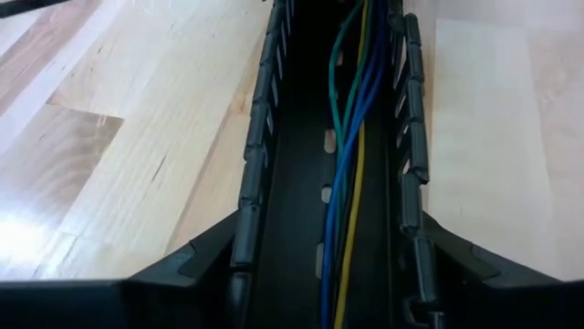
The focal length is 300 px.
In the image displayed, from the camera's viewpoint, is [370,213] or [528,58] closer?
[370,213]

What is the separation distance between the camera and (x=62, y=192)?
122mm

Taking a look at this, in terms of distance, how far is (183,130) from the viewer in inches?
5.22

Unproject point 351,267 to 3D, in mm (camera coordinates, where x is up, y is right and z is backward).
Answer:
(-33, 19, -99)

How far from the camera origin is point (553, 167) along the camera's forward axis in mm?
117

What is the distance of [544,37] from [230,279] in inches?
7.31

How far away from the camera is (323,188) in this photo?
112mm

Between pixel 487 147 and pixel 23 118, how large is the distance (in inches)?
8.32

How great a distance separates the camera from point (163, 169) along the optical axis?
0.408 feet

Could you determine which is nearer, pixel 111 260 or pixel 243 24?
pixel 111 260

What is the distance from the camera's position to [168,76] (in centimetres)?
14.7

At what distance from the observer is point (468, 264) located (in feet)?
0.208

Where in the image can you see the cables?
(351, 137)

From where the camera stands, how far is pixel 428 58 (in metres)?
0.145

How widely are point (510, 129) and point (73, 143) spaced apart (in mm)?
193

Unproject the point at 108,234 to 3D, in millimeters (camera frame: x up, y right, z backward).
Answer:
(-26, -72, -113)

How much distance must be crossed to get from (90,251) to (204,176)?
0.164 ft

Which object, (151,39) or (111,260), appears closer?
(111,260)
